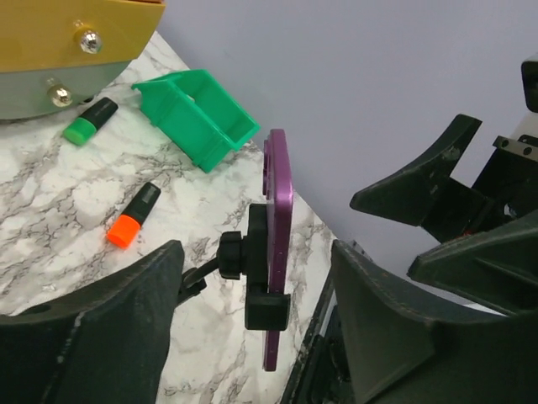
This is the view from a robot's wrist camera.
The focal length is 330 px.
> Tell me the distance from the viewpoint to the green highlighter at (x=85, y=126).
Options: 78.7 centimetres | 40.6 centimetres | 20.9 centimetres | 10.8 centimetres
40.6 centimetres
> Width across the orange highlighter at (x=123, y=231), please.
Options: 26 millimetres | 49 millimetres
26 millimetres
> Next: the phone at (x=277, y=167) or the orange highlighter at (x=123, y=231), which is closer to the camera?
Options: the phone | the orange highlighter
the phone
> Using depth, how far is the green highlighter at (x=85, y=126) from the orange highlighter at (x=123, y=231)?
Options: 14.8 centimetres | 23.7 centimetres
14.8 centimetres
